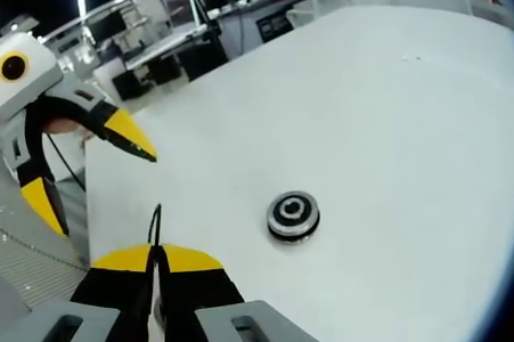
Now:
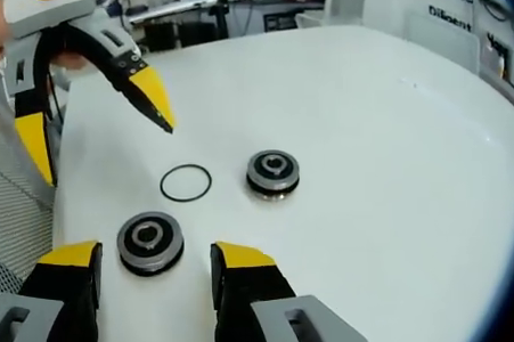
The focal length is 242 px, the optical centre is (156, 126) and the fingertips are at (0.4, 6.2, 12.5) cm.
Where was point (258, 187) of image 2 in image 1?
[281, 235]
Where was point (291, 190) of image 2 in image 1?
[314, 230]
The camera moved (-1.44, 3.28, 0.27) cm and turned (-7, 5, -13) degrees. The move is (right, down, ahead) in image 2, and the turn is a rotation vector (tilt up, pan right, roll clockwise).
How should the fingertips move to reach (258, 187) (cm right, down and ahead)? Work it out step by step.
Same point in image 1: (281, 235)
Lens distortion: too large to triangulate
Depth ≈ 16.1 cm
Right of the camera ≈ 7.4 cm
Down from the camera ≈ 4.4 cm
From the fingertips = (right, down, depth) − fingertips = (7.4, 4.4, 16.1) − (0.4, 6.2, 12.5) = (7.0, -1.8, 3.6) cm
Between the fingers? no
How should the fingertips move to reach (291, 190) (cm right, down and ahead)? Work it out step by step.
Same point in image 1: (314, 230)
Lens distortion: too large to triangulate
Depth ≈ 15.3 cm
Right of the camera ≈ 9.9 cm
Down from the camera ≈ 4.7 cm
From the fingertips = (right, down, depth) − fingertips = (9.9, 4.7, 15.3) − (0.4, 6.2, 12.5) = (9.5, -1.5, 2.8) cm
Between the fingers? no
